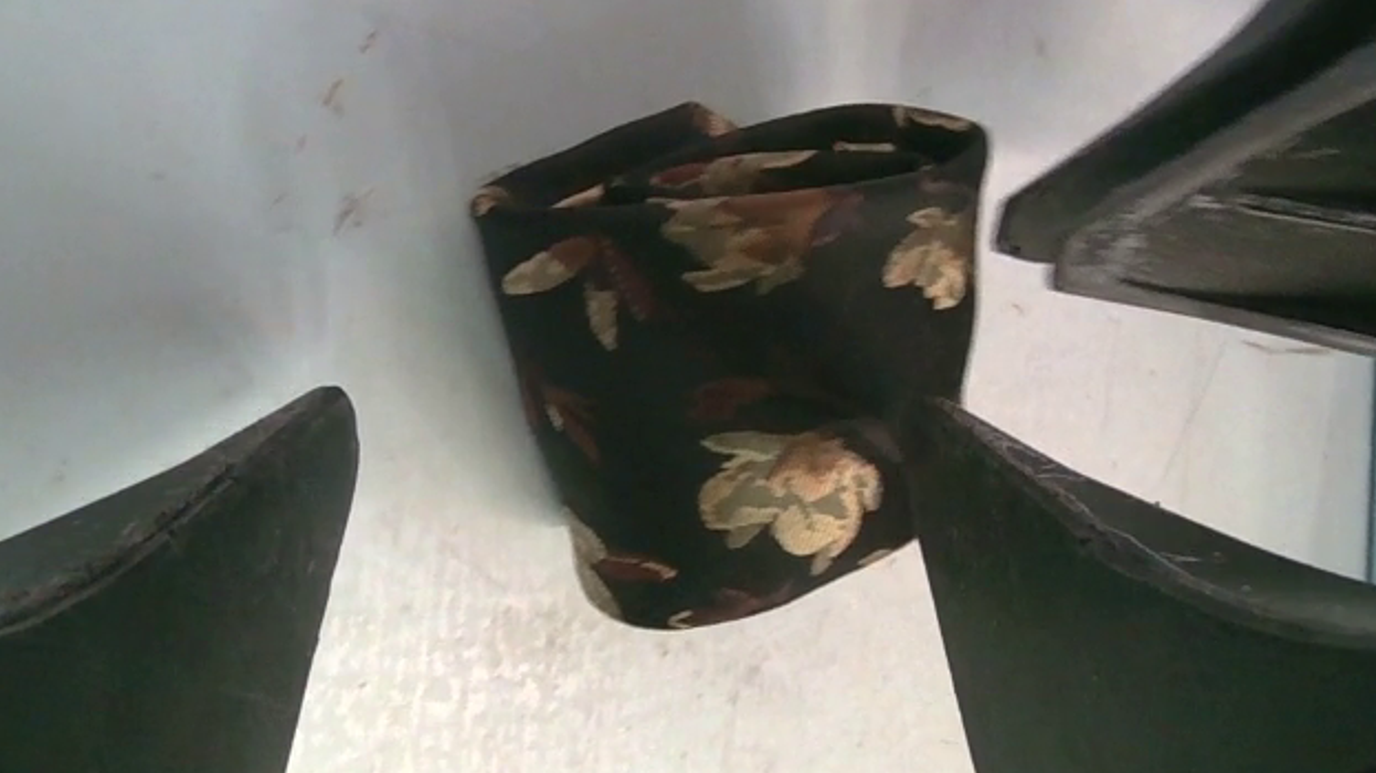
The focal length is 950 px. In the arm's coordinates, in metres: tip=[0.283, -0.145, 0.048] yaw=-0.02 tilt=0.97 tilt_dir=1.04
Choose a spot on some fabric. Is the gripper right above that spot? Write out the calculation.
Fabric: at (732, 266)
Where the gripper would land: (613, 417)
Offset right in the picture ≈ 0.010 m
Offset up in the picture ≈ 0.024 m
Picture right, in the arm's axes = (cos(yaw), sin(yaw)) = (cos(-0.02), sin(-0.02)) = (1.000, -0.020)
Picture up, in the arm's axes = (-sin(yaw), cos(yaw)) = (0.020, 1.000)
Move = offset right × picture right + offset up × picture up = 0.010 × (1.000, -0.020) + 0.024 × (0.020, 1.000) = (0.010, 0.024) m
Target = tip + move = (0.283, -0.145) + (0.010, 0.024) = (0.293, -0.121) m
Distance to move = √(0.010² + 0.024²) = 0.026 m
Lined up (within 0.02 m)? 0.026 ≥ 0.02, so no
